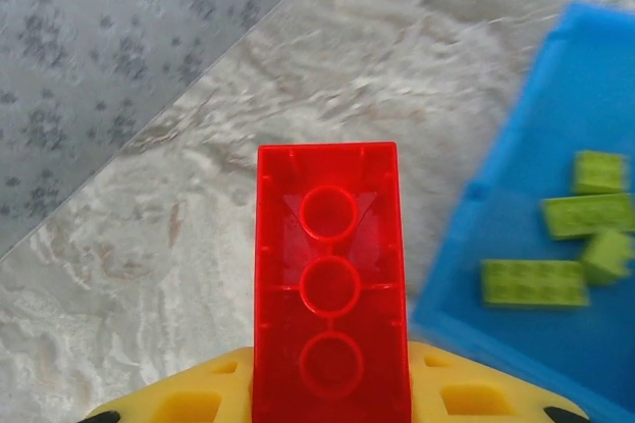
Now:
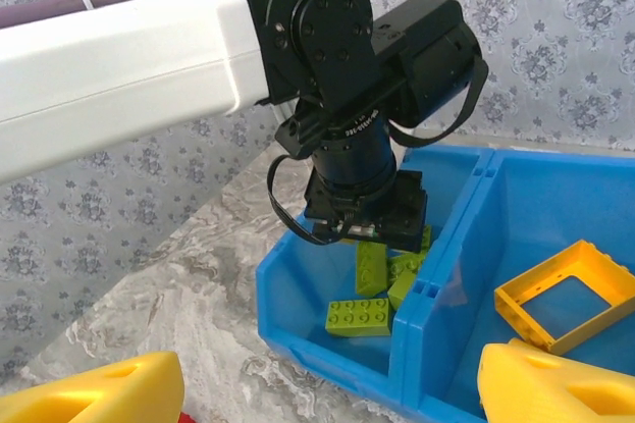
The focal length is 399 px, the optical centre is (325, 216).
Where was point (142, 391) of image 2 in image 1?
on the gripper
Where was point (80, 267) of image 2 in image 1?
[34, 140]
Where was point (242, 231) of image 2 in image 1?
[297, 113]
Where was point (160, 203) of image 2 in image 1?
[152, 46]
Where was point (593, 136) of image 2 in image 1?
out of view
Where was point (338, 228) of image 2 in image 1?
moved
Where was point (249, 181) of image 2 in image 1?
[291, 30]
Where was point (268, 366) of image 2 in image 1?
hidden
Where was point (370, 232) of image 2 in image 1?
moved
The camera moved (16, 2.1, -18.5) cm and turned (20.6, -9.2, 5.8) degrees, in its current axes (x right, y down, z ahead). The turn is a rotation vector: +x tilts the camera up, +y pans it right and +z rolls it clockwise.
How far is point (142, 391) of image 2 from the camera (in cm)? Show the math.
In image 1: it moves with the camera, so can't triangulate
Estimated depth ≈ 7.6 cm
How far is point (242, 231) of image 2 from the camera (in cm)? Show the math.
In image 1: (297, 113)
Lens distortion: small
Without the rotation = (297, 113) rotated by (-20.6, 9.2, -5.8) degrees = (359, 259)
Parallax in x = 359 - 242 = 117 px
Pixels from centre = 359 - 325 = 34 px
Depth = (focal length * move right - pixels from centre * move ahead) / parallax = (399 * 16 - 34 * (-18.5)) / 117 = (6384 - (-629)) / 117 = 7013 / 117 = 59.9 cm
